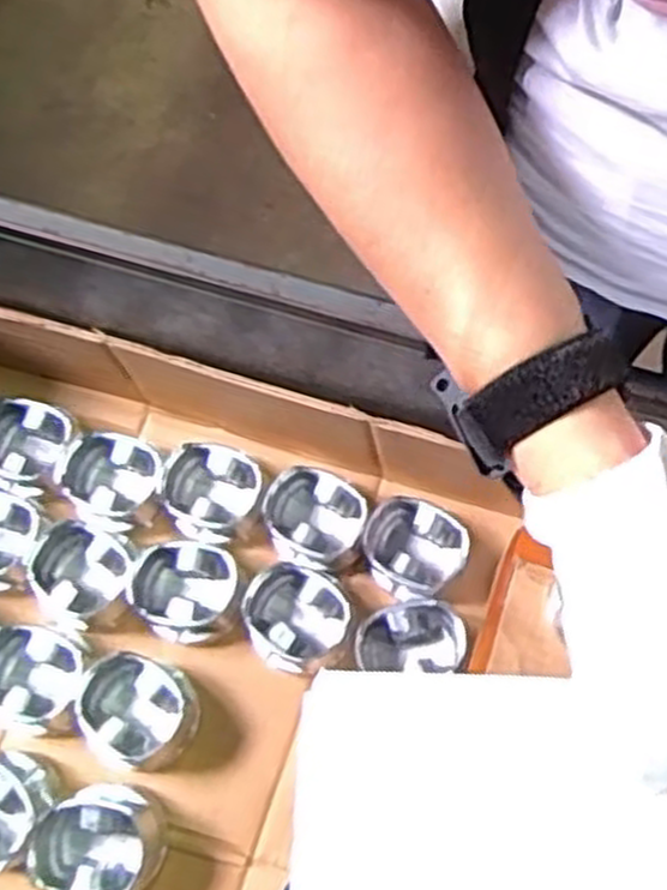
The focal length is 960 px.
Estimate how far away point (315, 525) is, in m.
0.70
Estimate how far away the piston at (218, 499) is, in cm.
72.7
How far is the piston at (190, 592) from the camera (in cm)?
69.9
